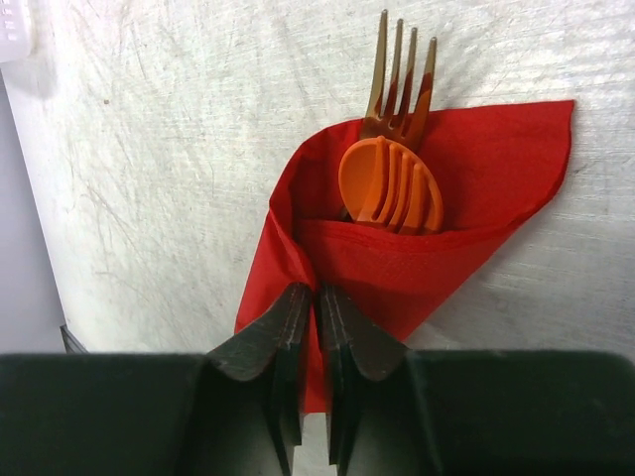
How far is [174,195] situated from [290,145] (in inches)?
4.97

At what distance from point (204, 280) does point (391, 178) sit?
0.594 feet

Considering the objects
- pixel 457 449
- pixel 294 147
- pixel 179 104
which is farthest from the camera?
pixel 179 104

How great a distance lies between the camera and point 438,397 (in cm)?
3.2

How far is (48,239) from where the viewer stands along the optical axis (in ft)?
2.01

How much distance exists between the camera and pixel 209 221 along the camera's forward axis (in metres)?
0.24

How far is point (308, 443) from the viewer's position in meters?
0.22

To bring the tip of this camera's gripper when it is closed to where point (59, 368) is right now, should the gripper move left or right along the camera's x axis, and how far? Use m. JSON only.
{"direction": "left", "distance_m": 0.019}

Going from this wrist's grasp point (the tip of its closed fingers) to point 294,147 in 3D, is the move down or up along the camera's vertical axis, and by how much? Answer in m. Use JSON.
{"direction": "up", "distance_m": 0.059}

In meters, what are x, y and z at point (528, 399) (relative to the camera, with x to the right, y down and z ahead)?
(0.017, 0.013, 0.031)

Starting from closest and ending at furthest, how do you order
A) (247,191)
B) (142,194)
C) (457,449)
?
1. (457,449)
2. (247,191)
3. (142,194)

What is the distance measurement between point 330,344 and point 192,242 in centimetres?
19.6

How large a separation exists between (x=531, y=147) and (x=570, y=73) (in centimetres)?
1.9

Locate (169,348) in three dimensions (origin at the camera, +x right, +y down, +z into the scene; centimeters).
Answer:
(-13.0, 10.0, 34.6)

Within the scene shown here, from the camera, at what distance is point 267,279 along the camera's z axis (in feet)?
0.53

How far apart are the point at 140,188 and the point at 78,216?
0.20 metres

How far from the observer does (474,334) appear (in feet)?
0.44

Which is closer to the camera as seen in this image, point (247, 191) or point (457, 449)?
point (457, 449)

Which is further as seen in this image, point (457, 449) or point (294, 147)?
point (294, 147)

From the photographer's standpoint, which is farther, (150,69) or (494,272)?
(150,69)

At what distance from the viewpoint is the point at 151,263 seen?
32.6 cm

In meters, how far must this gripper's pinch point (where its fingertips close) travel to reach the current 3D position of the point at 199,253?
0.14

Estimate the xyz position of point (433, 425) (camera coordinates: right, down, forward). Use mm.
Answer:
(10, 16, 33)

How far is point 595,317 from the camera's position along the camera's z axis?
0.350ft

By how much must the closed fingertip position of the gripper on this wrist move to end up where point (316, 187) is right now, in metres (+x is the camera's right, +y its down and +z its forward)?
(0.003, -0.037, -0.002)

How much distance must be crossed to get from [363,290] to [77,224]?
448 millimetres

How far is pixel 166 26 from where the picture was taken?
0.737 feet
